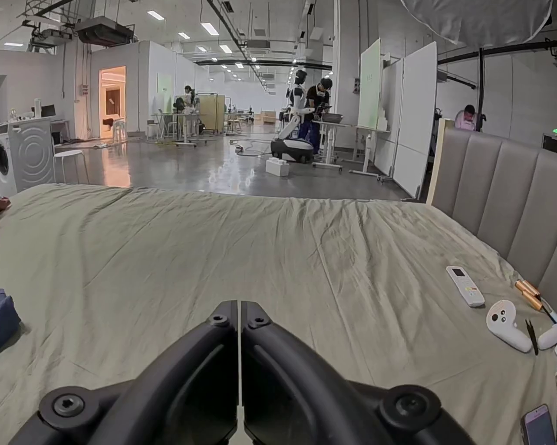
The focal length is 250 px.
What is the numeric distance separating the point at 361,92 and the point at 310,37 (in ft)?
11.24

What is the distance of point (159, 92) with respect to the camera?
5.88 metres

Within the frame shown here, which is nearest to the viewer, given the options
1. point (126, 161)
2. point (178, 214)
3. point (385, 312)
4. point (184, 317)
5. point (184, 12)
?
point (184, 317)

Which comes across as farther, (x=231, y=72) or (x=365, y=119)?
(x=231, y=72)

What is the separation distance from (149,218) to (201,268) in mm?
305

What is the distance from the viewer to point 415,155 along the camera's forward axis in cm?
256.3

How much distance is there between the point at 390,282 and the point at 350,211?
0.40 meters

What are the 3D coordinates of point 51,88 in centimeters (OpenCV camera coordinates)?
(-644.6, -378.4, 423.0)

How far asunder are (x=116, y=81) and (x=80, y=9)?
8.561ft

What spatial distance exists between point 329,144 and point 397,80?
161.1cm

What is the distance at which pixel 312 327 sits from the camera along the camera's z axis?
385 millimetres

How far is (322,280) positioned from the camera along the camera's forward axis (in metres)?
0.50

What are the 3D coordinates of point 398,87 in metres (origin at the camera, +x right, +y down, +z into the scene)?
(1.768, -1.819, 2.896)

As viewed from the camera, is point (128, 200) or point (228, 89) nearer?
point (128, 200)

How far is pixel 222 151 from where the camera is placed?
182.21 inches

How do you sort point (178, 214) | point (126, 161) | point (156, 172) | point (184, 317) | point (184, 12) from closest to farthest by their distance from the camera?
point (184, 317) < point (178, 214) < point (156, 172) < point (126, 161) < point (184, 12)

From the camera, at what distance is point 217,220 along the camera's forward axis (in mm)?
717

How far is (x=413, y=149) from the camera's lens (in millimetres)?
2619

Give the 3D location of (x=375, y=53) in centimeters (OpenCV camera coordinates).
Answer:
(163.6, -255.7, 309.8)

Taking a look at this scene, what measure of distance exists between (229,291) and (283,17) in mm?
8005

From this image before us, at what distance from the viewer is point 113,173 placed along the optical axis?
2985 mm

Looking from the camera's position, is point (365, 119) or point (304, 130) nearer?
point (365, 119)

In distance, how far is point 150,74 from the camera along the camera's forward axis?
536.5cm
